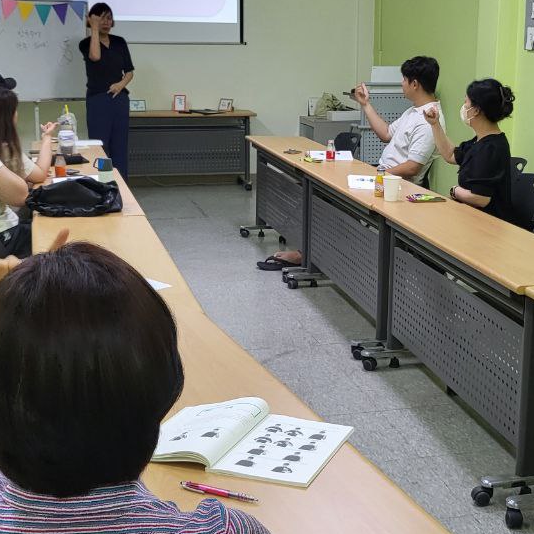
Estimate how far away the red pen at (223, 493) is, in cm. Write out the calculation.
Edge pixels: (180, 484), (257, 501)
Physical size across the view ≈ 13.2 cm
Size in pixels = √((257 - 180)² + (501 - 484)²) = 79 px
Focal length ≈ 900 px
Depth = focal length × physical size / size in pixels = 900 × 13.2 / 79 = 150.4 cm
